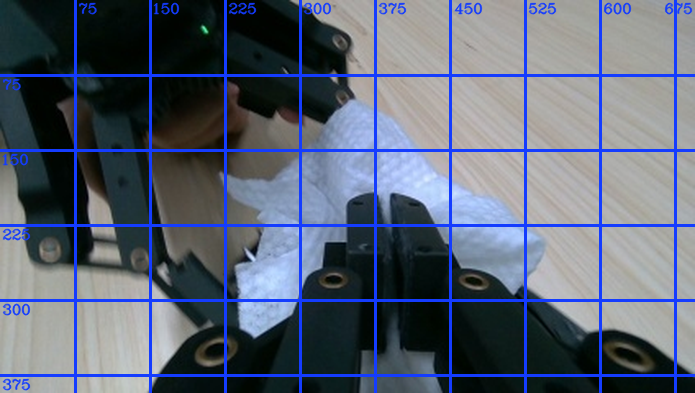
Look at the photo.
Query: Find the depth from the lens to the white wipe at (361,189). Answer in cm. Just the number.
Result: 10.3
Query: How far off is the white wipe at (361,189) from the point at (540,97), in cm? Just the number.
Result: 17.4
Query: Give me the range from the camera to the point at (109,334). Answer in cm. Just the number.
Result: 14.1
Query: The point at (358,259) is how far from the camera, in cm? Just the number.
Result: 7.2
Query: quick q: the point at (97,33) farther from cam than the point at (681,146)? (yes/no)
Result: no
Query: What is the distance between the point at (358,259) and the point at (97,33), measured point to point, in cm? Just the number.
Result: 9.7
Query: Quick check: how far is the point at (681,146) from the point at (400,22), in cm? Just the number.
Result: 19.8
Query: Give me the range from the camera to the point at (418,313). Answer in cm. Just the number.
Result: 7.3
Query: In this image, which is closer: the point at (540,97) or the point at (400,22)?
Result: point at (540,97)
